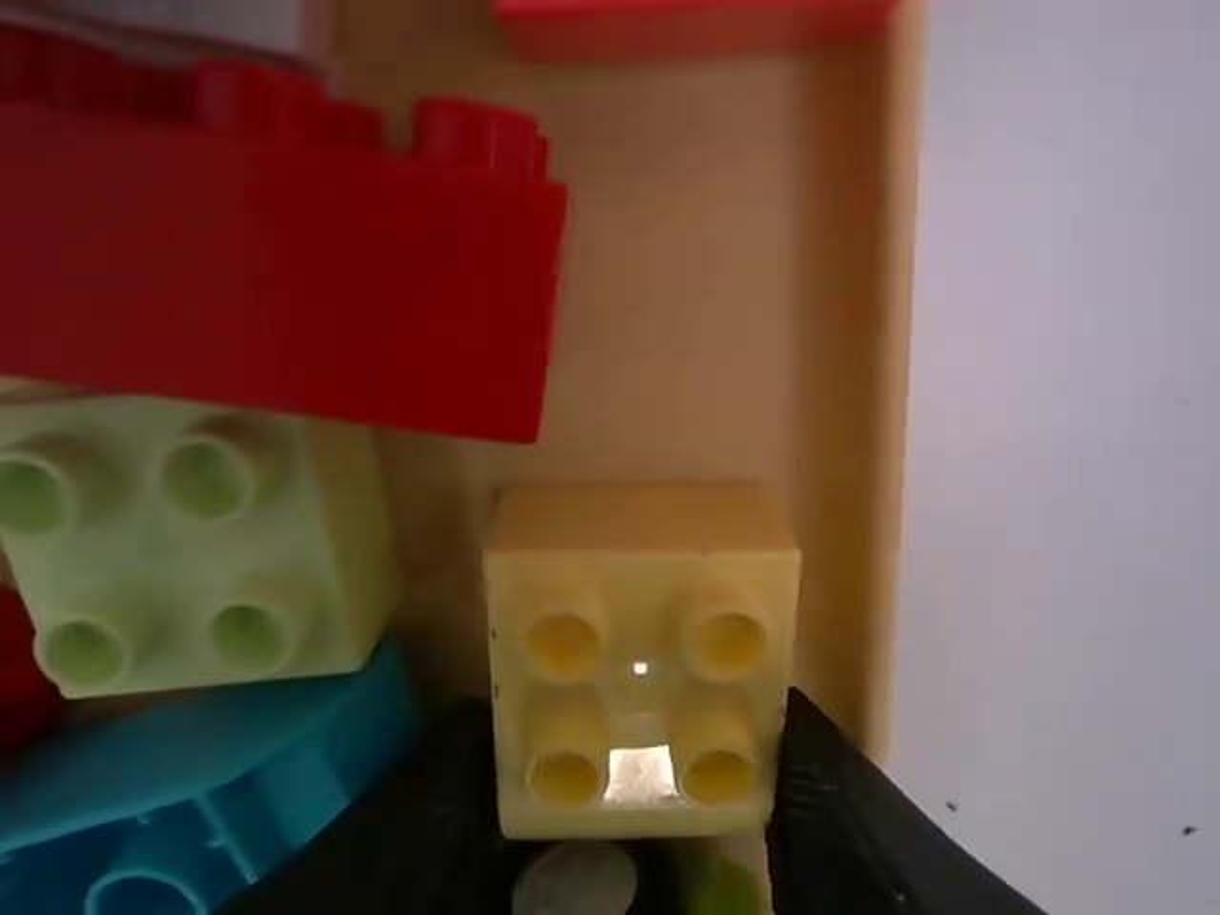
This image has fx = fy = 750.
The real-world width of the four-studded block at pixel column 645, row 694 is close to 3.1 centimeters.
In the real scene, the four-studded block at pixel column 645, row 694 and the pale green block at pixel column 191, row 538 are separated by 4.8 centimeters, point to point.
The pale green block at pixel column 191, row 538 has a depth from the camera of 7.2 centimeters.
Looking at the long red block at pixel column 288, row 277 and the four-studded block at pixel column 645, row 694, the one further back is the four-studded block.
